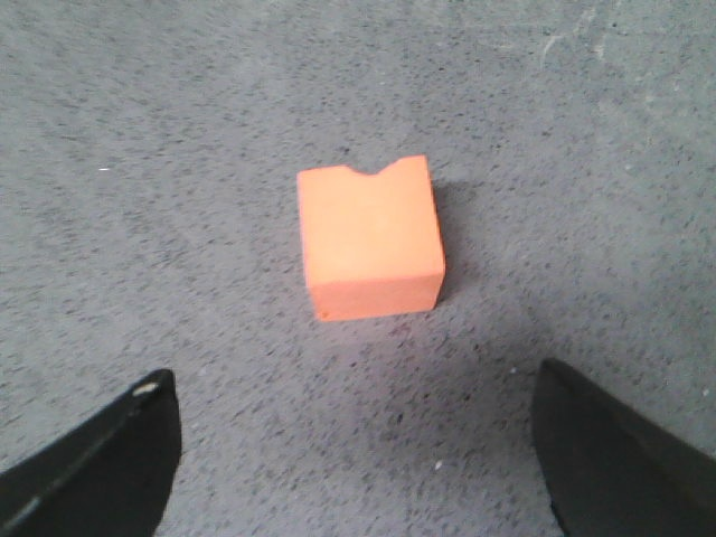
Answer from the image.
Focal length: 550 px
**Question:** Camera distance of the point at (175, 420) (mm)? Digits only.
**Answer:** 108

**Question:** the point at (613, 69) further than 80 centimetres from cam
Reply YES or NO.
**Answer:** NO.

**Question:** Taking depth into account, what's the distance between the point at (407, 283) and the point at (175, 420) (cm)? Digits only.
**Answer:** 14.5

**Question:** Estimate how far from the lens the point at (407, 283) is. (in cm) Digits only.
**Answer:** 24.0

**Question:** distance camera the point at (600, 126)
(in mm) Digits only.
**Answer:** 331

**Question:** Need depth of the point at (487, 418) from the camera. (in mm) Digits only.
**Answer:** 267

